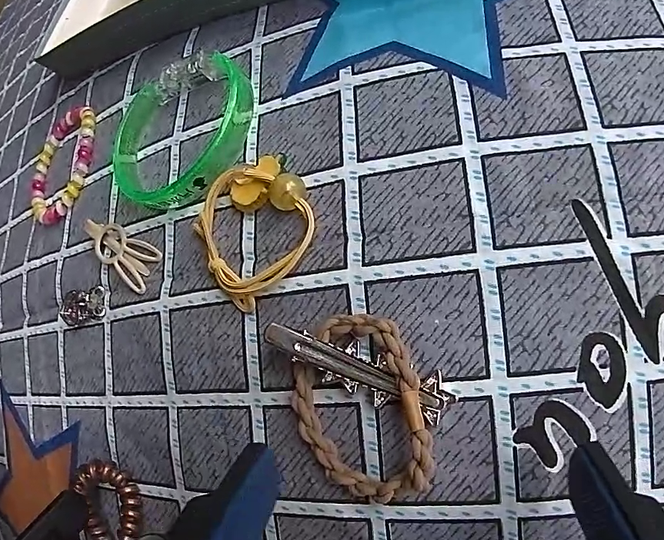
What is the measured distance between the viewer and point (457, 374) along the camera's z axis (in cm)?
13.9

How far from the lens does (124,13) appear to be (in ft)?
0.692

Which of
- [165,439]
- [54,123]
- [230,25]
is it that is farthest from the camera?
[54,123]

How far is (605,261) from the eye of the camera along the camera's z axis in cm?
12.7

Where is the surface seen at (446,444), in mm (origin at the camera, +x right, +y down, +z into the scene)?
(35, 54, 137)

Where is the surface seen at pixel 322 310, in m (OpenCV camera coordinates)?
(-0.003, 0.014, 0.162)

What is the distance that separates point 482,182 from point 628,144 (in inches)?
2.04

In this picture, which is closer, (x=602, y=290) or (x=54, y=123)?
(x=602, y=290)

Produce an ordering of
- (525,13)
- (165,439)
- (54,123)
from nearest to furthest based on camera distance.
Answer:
(525,13) → (165,439) → (54,123)

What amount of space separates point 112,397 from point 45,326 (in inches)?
2.97

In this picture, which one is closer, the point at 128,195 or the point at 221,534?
the point at 221,534

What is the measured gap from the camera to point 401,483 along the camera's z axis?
0.132 m

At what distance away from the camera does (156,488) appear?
0.593 feet

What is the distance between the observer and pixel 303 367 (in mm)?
154

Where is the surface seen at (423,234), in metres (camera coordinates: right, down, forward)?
(0.029, -0.012, 0.152)

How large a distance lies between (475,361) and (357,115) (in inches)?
3.92

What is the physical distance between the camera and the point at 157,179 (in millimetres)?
213

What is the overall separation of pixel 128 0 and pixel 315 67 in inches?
7.66

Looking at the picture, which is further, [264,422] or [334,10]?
[334,10]

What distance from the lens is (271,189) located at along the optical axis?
0.170 m

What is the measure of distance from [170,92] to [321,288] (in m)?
0.135

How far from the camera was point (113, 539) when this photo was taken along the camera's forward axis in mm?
186

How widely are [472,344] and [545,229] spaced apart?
0.043 m
